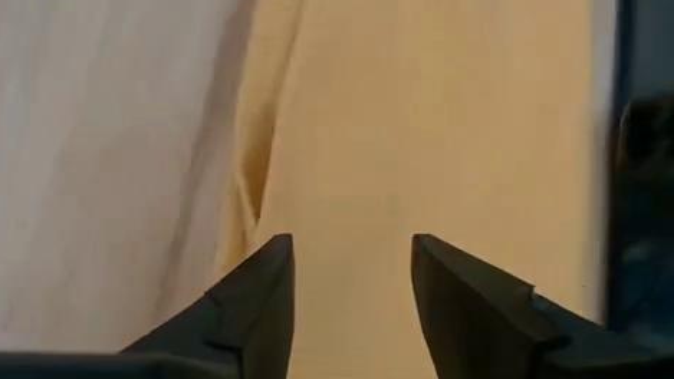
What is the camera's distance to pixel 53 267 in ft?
0.54

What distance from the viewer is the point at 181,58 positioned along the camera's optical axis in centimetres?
19.1

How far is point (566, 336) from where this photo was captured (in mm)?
63

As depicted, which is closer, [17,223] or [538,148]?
[17,223]

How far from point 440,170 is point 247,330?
18.9cm

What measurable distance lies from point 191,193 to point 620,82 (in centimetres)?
27.6

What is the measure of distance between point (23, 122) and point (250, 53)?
94mm

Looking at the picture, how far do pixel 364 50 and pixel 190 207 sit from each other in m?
0.11

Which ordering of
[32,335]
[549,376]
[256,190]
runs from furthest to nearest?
[256,190], [32,335], [549,376]

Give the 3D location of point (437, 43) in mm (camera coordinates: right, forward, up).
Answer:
(52, 247, 77)

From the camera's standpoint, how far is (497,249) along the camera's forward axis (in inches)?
9.79

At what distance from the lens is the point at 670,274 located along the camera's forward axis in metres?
0.27

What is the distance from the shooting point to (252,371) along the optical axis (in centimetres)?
6.5

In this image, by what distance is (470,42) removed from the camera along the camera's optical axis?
0.842 feet

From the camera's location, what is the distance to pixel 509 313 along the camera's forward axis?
2.72 inches

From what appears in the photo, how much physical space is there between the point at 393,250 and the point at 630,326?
16.0 cm

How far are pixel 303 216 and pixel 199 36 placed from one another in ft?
0.29

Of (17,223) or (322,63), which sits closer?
(17,223)

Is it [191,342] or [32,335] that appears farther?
[32,335]

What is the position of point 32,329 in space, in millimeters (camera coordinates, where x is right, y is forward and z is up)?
(-109, 159, -50)

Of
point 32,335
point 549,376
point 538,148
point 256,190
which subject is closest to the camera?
point 549,376

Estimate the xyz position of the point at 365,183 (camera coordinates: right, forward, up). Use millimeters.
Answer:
(13, 220, 3)

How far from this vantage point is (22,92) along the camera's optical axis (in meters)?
0.17
